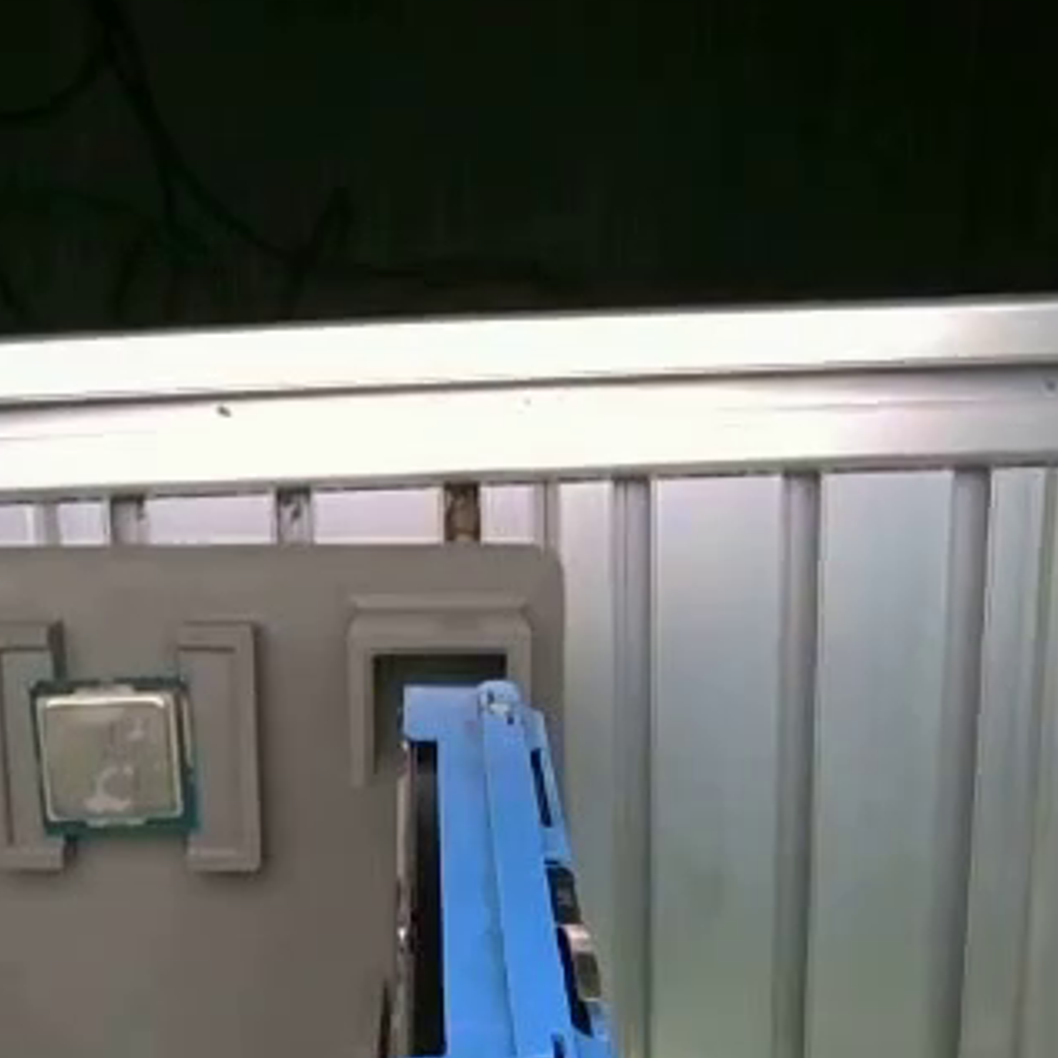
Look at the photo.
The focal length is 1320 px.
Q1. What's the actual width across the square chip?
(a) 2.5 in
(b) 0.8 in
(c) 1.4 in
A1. (c) 1.4 in

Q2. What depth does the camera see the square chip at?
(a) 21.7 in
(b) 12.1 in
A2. (b) 12.1 in

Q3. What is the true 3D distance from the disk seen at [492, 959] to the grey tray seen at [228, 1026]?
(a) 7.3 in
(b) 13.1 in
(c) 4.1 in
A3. (a) 7.3 in

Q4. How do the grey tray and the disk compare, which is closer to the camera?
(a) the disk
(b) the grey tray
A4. (a) the disk

